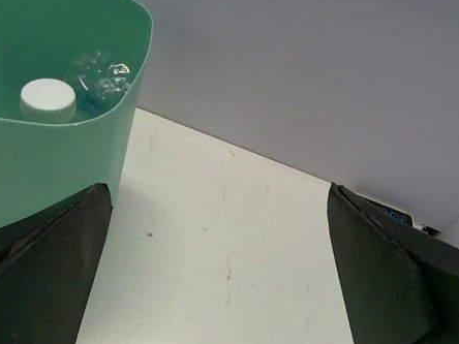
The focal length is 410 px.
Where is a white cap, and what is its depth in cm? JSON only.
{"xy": [48, 98], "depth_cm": 30.8}
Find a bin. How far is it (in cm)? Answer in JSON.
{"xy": [18, 164], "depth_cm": 27.8}
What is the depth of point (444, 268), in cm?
7.5
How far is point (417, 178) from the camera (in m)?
0.636
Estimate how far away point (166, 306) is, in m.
0.459
